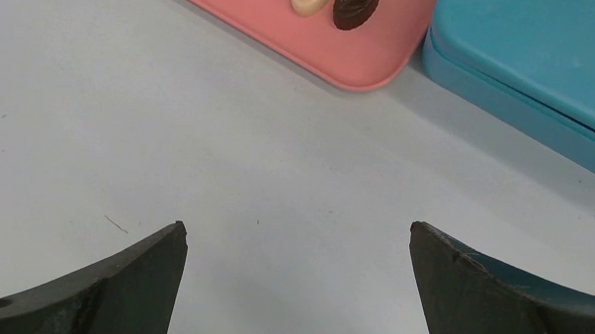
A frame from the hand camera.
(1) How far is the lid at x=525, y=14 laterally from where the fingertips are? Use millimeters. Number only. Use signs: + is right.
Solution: 111
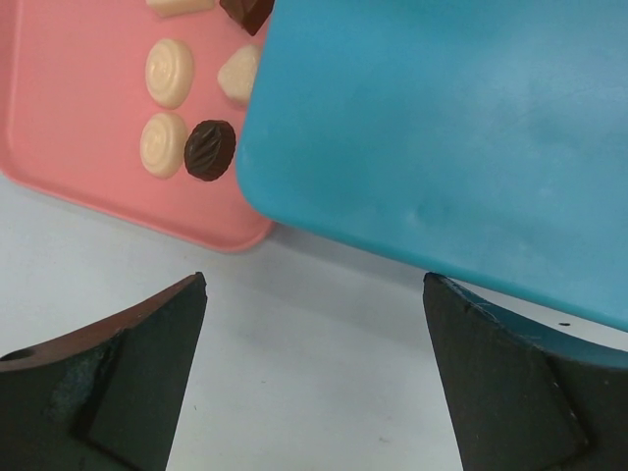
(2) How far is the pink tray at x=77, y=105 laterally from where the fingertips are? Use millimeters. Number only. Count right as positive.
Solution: -156
